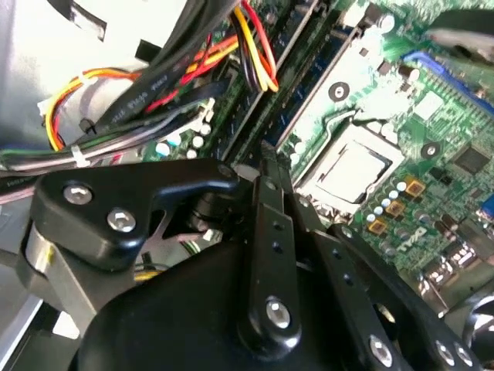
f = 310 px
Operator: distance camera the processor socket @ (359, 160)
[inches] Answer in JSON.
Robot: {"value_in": 7.3}
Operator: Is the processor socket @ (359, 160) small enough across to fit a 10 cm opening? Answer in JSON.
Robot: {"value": true}
